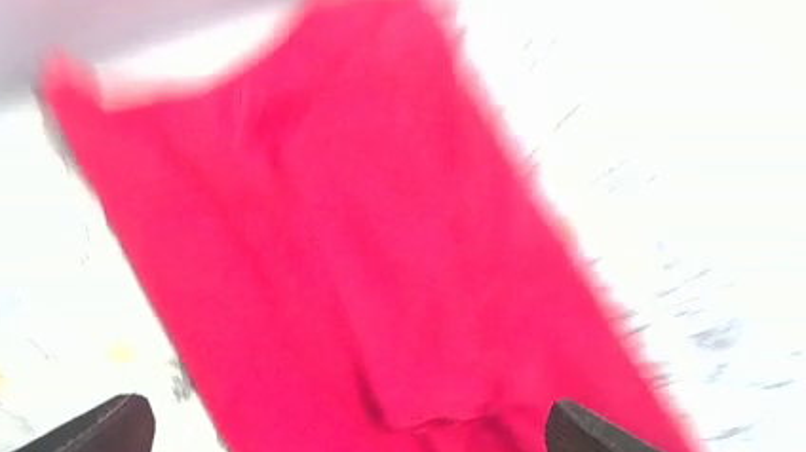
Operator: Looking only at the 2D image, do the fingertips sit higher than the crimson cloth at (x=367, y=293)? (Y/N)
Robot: N
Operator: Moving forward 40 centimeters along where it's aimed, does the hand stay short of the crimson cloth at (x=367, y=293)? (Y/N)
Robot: N
